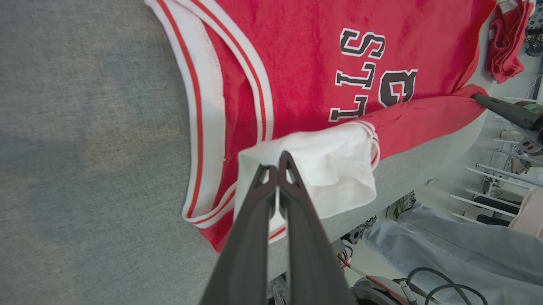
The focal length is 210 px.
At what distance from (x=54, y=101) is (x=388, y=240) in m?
1.05

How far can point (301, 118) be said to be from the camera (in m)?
0.18

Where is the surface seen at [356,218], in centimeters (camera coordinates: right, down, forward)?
(12.8, 10.8, 30.8)

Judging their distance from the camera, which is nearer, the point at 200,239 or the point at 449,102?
the point at 200,239

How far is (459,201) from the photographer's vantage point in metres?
2.00

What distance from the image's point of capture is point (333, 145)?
0.497 feet

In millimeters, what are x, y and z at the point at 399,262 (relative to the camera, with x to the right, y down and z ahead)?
(506, 460, 798)

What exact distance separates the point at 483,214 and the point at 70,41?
3.12 meters

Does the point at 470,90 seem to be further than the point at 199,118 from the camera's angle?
Yes

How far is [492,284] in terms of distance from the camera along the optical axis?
0.59 meters

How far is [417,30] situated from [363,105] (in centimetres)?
12.0

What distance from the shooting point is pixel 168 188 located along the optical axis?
0.474 feet

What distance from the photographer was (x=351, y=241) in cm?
71.5

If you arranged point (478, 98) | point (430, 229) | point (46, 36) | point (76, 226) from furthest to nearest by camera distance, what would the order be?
point (430, 229)
point (478, 98)
point (76, 226)
point (46, 36)

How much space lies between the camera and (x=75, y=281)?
131mm

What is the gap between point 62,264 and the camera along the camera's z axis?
0.12 metres

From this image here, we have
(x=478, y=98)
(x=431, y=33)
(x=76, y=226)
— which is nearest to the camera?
(x=76, y=226)

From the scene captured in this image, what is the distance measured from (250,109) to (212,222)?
0.313 ft

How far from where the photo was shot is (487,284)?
0.60 m

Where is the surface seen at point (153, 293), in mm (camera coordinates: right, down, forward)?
(-97, 121, 165)

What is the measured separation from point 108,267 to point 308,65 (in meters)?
0.21

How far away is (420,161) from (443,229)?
0.79 meters

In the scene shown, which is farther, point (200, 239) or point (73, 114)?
point (200, 239)
